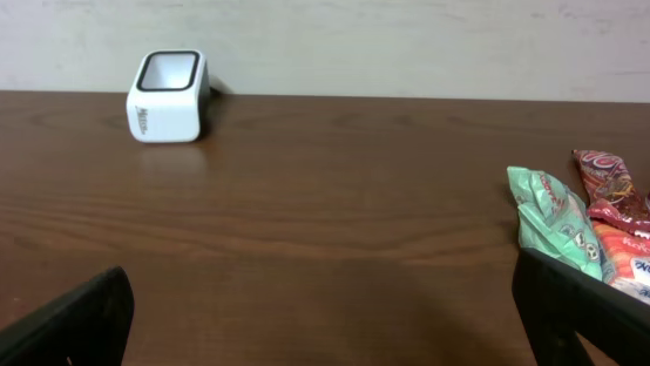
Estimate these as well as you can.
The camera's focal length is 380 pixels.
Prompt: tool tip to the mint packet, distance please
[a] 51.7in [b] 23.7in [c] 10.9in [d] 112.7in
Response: c

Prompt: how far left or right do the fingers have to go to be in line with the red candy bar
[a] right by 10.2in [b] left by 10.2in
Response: a

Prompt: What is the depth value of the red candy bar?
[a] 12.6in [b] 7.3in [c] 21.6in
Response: a

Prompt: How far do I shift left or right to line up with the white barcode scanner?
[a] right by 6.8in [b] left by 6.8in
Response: b

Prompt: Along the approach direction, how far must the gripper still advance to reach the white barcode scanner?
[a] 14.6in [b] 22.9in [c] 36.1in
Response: a

